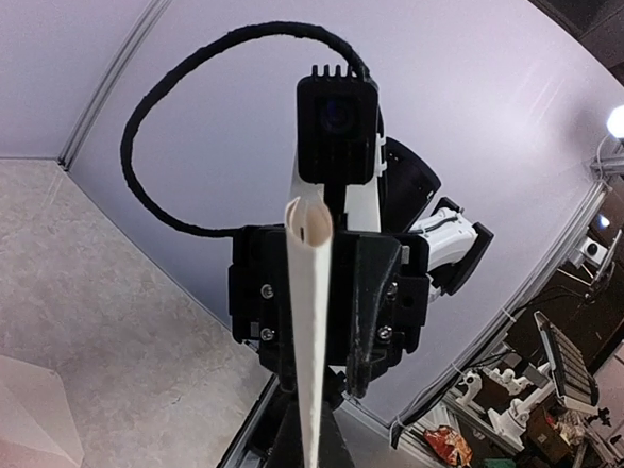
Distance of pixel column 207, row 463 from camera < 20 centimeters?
No
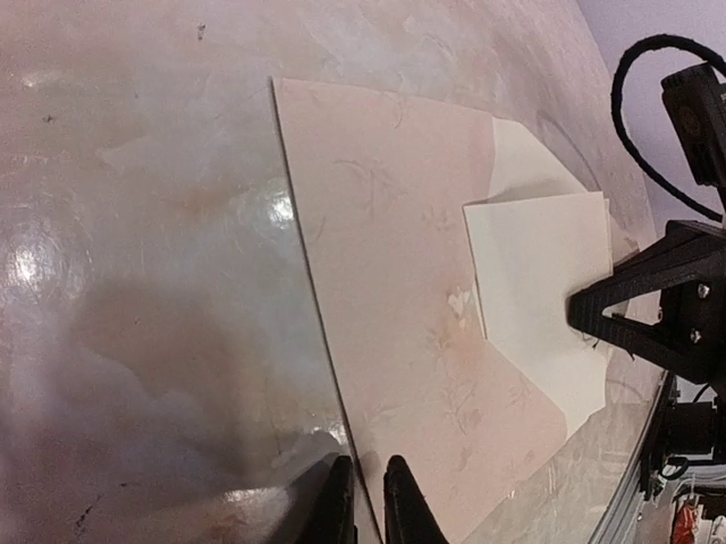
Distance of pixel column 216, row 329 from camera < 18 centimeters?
Yes
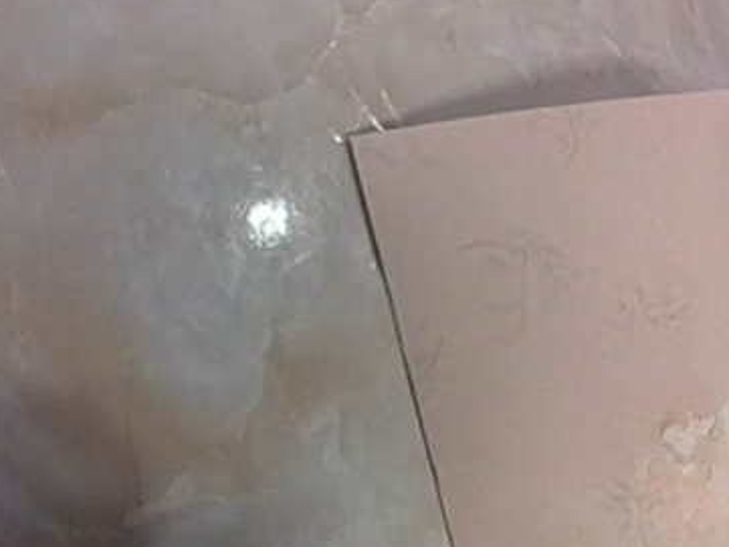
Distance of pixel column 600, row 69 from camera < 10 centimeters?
No
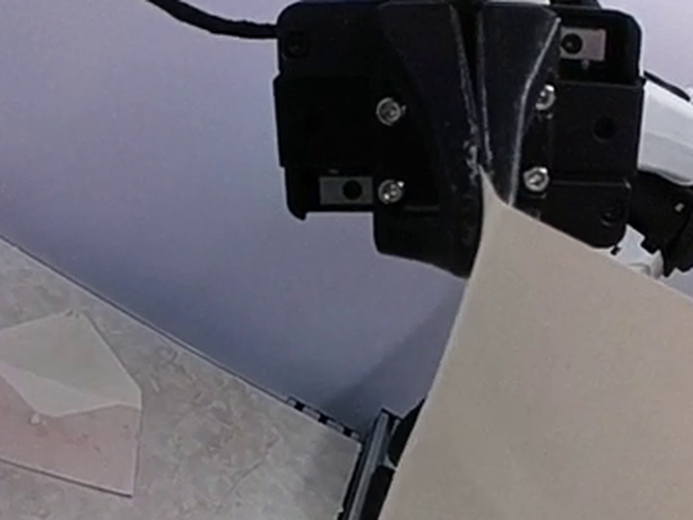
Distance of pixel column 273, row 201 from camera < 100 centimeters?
Yes
